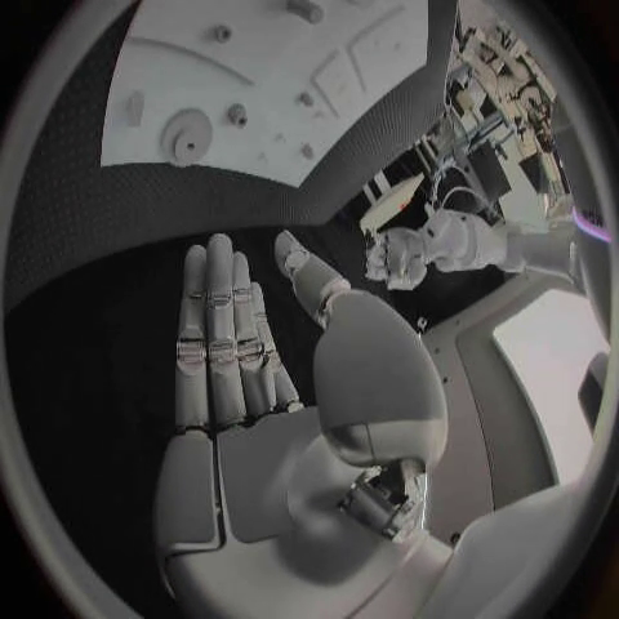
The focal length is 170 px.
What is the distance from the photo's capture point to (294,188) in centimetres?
39.9

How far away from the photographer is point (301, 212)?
549mm

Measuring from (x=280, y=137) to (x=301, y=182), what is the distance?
6.53 inches

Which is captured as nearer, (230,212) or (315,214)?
(230,212)

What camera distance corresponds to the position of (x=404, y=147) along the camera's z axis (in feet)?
1.60

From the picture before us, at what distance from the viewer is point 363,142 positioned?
361 mm

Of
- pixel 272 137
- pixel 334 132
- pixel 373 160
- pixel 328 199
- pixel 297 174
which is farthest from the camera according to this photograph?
pixel 328 199

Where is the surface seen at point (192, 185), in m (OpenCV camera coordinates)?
(-0.167, -0.147, 0.201)

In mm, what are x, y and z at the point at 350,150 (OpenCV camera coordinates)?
(117, -327, 369)

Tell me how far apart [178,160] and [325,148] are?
0.30 meters

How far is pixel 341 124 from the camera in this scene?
0.27m

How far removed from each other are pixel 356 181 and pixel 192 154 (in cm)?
58.8

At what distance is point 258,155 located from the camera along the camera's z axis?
23.7cm

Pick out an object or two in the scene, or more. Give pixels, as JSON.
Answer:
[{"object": "board", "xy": [257, 78]}]

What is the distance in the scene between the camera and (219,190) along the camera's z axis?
0.821 feet

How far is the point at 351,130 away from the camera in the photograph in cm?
30.2

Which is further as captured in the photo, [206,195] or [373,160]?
[373,160]

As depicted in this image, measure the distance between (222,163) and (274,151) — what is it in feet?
0.30
